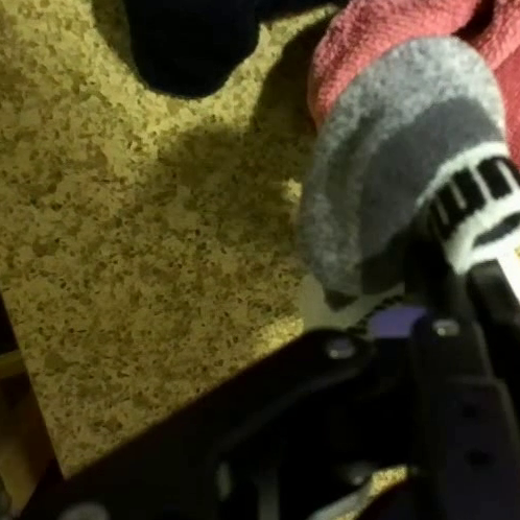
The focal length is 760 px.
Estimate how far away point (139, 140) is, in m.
0.322
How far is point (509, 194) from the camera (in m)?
0.145
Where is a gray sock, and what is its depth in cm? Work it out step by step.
Pixel: (412, 161)
Opposite edges: (299, 208), (503, 130)
Size in pixels = sqrt((503 - 299)^2 + (208 - 130)^2) = 218 px
Real size ≈ 4.7 cm
Distance from the camera = focal length * real size / size in pixels = 760 * 4.7 / 218 = 16.4 cm
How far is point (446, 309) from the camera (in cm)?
13.8
